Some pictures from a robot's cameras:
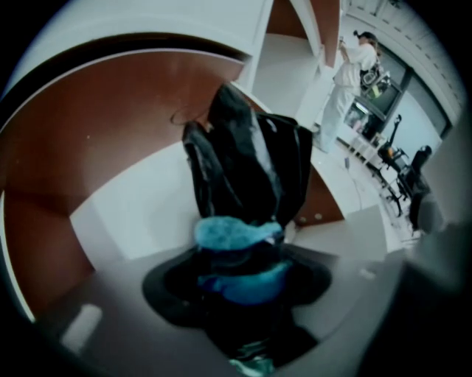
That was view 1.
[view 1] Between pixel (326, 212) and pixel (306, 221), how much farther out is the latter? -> About 4 centimeters.
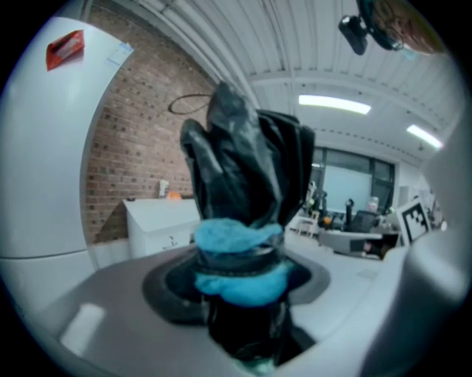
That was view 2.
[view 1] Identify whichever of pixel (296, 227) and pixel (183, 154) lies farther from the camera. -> Pixel (296, 227).
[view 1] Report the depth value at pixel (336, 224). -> About 14 centimeters.
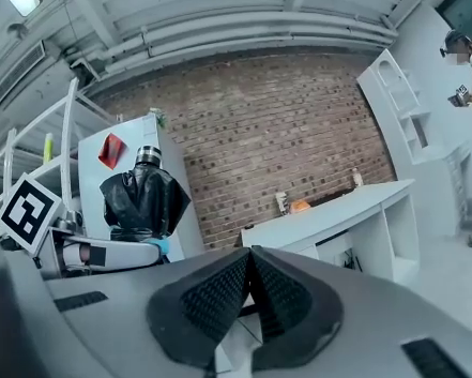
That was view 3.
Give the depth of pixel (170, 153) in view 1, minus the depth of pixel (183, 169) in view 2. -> -109 centimeters.
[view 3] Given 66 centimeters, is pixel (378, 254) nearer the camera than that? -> No.
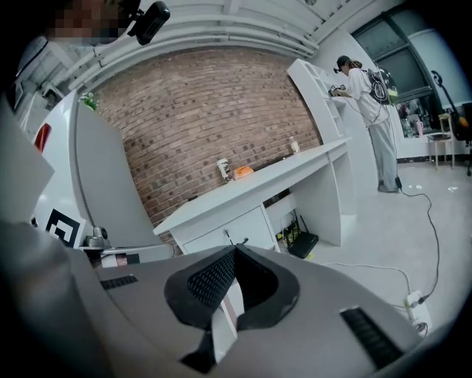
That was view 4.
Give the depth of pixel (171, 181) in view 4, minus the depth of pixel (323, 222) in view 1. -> 64 centimeters.
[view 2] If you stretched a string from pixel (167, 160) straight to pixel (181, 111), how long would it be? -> About 58 centimeters.
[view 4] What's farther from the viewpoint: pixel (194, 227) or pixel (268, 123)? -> Pixel (268, 123).
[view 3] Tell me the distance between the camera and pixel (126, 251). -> About 16 centimeters.
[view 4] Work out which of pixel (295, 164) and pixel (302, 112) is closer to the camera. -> Pixel (295, 164).
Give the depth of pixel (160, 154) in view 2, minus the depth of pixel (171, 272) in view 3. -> 88 centimeters.
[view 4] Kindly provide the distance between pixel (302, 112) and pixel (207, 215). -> About 168 centimeters.
